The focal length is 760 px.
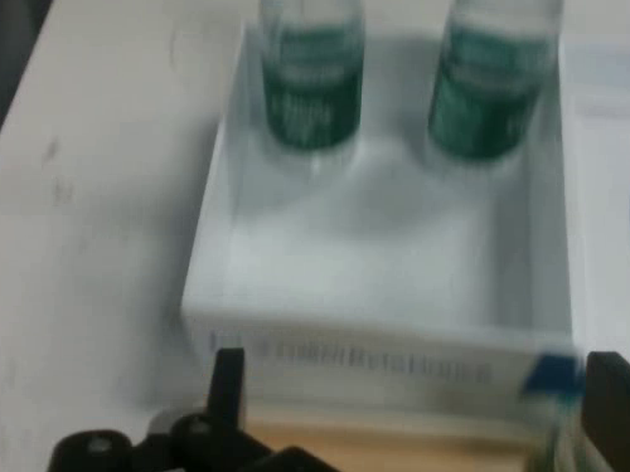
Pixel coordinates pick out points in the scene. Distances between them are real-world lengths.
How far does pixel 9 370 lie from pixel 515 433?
0.29m

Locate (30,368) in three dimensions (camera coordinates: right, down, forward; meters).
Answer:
(-0.166, 0.077, 0.441)

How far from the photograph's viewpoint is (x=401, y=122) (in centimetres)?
52.4

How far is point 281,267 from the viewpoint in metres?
0.47

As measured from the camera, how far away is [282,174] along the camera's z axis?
50.6cm

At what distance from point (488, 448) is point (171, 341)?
0.613ft

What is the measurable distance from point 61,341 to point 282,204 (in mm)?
161

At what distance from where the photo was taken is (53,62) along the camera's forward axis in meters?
0.56

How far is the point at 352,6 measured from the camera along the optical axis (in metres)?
0.40

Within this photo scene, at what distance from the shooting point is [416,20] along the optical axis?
0.57 metres

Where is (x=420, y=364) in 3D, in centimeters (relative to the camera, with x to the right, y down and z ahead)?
(5.3, 6.5, 38.8)

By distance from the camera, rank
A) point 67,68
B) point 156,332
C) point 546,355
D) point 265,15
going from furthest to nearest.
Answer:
point 67,68 → point 156,332 → point 265,15 → point 546,355

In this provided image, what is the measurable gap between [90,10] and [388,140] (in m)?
0.26

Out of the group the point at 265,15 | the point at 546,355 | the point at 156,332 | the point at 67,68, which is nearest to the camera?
the point at 546,355

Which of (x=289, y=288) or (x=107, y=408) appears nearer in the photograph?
(x=107, y=408)

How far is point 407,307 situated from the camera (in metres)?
0.46

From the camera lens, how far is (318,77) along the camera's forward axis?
42.0cm

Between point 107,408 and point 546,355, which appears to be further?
point 107,408

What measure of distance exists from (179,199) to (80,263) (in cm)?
7.6

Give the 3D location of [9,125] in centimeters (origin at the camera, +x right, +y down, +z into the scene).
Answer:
(-21.5, -7.8, 53.1)

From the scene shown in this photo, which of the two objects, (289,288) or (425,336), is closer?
(425,336)

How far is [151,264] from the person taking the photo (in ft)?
1.56

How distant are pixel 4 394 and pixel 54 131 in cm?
19.0
